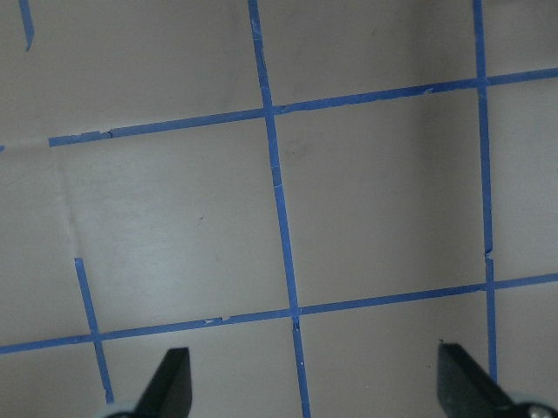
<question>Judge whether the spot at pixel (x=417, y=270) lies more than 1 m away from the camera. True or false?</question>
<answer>False</answer>
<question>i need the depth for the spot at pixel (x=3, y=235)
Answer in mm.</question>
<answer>Close to 473 mm.</answer>
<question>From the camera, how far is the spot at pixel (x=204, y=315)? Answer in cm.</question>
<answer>It's 49.4 cm away.</answer>
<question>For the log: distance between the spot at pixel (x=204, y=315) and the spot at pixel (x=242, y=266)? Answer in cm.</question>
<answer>About 7.9 cm, straight-line.</answer>
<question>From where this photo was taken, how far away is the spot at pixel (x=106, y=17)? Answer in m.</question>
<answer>Depth: 0.432 m.</answer>
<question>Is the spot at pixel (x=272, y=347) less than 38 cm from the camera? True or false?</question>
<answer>False</answer>
